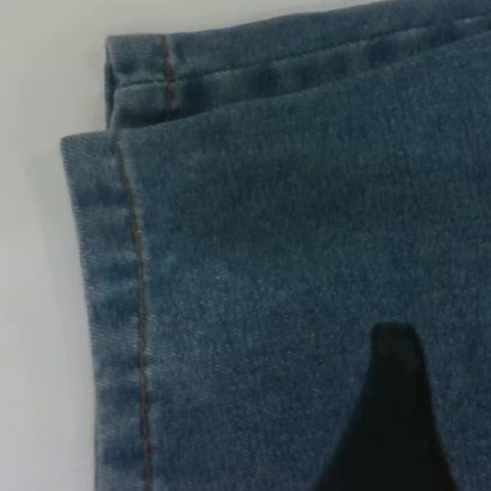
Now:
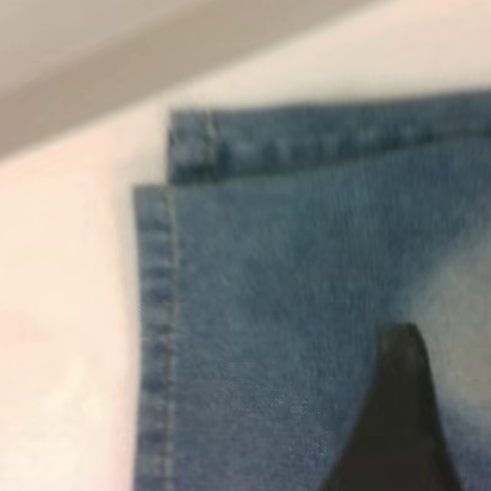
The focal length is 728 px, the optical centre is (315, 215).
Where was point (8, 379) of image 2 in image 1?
out of view
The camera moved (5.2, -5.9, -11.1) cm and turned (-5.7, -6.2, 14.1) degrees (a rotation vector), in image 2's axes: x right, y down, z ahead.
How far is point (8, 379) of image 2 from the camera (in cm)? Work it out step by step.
Same point in image 1: out of view, so can't triangulate
Estimated depth ≈ 35.0 cm
